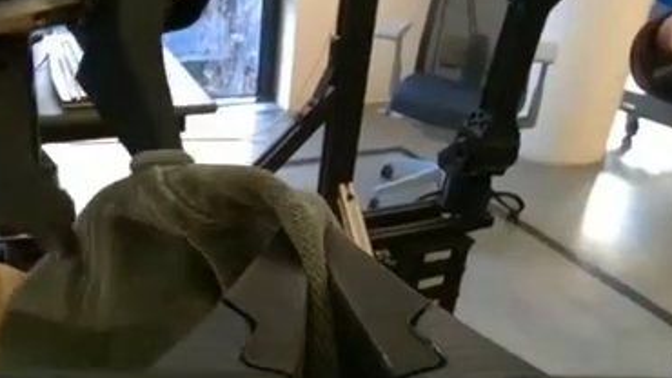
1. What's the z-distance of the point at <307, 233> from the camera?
About 0.10 m.
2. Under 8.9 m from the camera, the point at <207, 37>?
Yes.
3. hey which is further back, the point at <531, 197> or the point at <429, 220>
The point at <531, 197>.
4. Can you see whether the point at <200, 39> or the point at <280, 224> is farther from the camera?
The point at <200, 39>.
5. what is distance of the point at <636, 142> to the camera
About 4.22 m.
